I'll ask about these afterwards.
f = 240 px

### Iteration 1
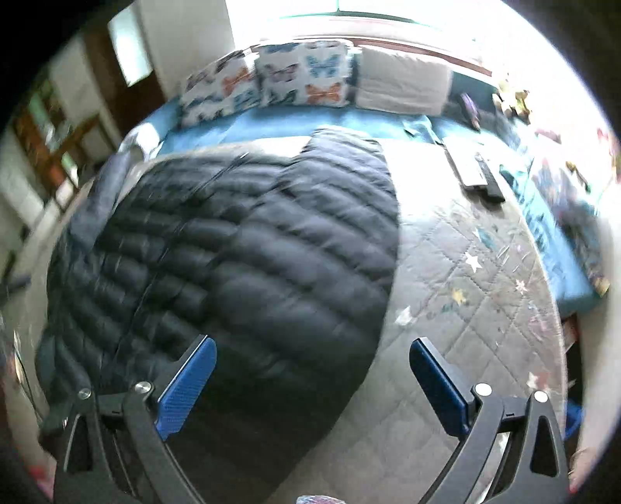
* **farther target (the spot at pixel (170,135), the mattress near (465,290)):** spot at pixel (170,135)
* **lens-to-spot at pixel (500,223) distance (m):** 0.246
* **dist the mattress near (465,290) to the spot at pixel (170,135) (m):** 1.906

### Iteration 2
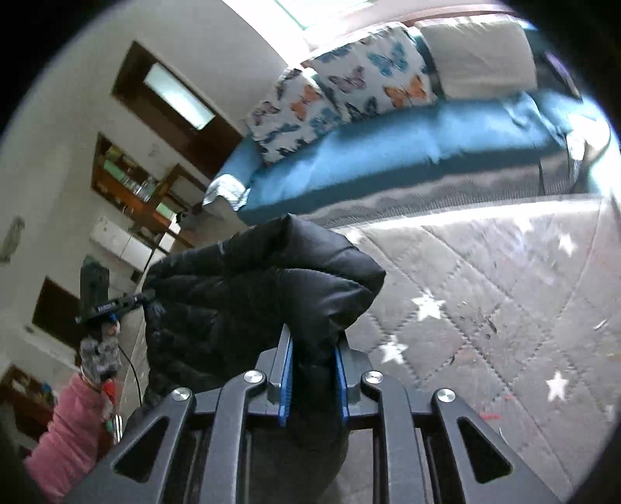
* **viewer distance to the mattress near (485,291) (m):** 0.153
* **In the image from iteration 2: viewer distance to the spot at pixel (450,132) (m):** 0.733
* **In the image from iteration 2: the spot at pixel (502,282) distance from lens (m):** 0.146
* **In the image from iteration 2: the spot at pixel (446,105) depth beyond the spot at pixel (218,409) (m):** 0.772
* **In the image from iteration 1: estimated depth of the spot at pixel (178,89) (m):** 1.253
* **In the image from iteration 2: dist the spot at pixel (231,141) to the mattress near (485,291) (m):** 2.352
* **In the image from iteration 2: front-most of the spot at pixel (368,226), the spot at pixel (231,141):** spot at pixel (368,226)
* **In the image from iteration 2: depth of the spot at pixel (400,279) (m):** 0.210
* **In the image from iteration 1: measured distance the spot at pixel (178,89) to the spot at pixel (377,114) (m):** 1.519
